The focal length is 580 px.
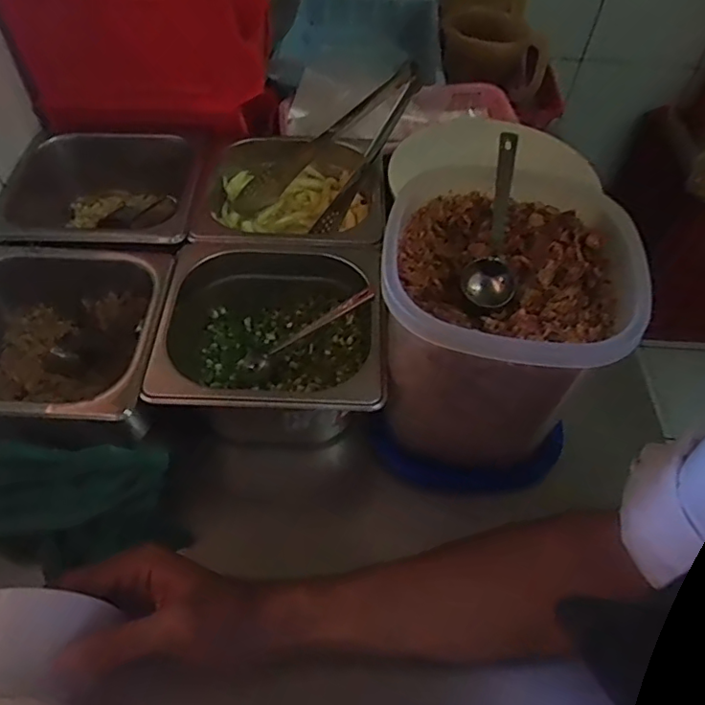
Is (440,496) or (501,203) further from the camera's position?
(440,496)

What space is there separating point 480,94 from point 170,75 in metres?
0.369

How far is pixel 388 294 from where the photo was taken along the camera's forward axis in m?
0.346

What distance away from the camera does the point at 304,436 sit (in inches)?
18.95

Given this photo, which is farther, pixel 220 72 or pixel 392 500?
pixel 220 72

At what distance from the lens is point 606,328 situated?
36.6 cm

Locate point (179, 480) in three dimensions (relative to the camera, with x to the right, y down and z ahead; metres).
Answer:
(-0.147, 0.109, 0.490)

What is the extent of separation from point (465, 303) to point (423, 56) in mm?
728

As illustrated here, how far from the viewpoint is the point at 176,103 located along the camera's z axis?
22.35 inches

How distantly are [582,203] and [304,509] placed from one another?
32.9 centimetres

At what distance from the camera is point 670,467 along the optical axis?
326 millimetres

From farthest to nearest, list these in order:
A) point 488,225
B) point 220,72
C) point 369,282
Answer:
point 220,72 > point 369,282 > point 488,225

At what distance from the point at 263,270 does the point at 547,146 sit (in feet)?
1.085

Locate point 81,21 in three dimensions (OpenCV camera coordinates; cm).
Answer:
(-23.9, -29.2, 50.8)

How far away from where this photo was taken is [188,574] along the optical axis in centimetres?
34.8

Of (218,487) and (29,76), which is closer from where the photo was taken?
(218,487)

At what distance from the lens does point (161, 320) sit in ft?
1.405

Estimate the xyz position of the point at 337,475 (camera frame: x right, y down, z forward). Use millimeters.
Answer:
(-13, 104, 487)

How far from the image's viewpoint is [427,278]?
395 millimetres

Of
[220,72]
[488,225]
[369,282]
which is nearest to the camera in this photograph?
[488,225]

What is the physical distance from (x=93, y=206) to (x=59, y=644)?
0.459 m

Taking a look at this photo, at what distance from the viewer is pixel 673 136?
3.842 feet

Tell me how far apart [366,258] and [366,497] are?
20.2 centimetres
